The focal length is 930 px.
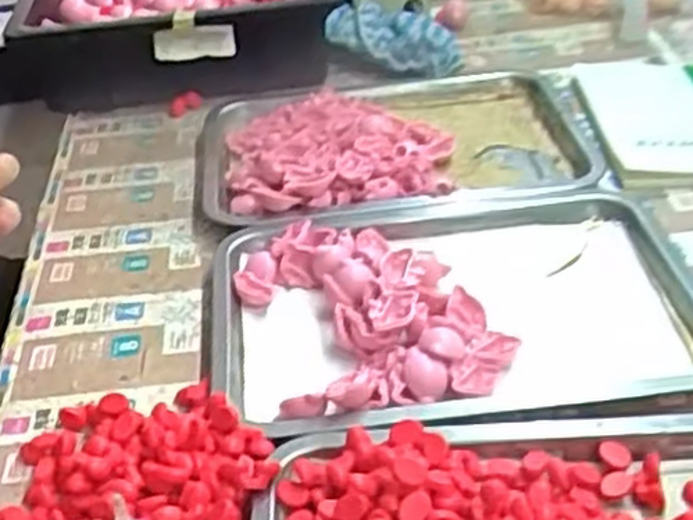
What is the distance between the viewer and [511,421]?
0.529 m

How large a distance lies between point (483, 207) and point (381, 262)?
134mm

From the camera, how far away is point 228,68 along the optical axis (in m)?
0.951

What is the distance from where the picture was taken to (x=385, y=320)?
59.1 cm

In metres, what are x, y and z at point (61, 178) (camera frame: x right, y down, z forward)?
(-0.254, -0.073, 0.824)

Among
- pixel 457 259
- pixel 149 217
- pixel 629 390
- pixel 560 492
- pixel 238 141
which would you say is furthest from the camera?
pixel 238 141

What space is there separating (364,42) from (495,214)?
377 millimetres

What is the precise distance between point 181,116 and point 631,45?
51.7cm

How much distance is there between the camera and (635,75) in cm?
98.7

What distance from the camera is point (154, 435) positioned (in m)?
0.519

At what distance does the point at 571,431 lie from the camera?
1.727 feet

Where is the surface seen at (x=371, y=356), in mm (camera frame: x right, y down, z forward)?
(16, 62, 598)

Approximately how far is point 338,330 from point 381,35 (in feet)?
1.714

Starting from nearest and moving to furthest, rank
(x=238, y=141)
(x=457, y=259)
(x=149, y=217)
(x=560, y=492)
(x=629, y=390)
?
(x=560, y=492), (x=629, y=390), (x=457, y=259), (x=149, y=217), (x=238, y=141)

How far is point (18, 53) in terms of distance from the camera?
0.943m

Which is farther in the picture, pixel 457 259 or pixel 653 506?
pixel 457 259

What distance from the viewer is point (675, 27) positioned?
3.556ft

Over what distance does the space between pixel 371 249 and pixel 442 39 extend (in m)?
0.417

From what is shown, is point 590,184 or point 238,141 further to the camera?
point 238,141

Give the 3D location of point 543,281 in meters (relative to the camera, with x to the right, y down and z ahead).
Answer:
(0.141, 0.015, 0.674)

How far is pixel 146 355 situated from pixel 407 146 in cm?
31.4

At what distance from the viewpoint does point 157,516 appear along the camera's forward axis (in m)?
0.466

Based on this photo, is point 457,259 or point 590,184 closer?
point 457,259
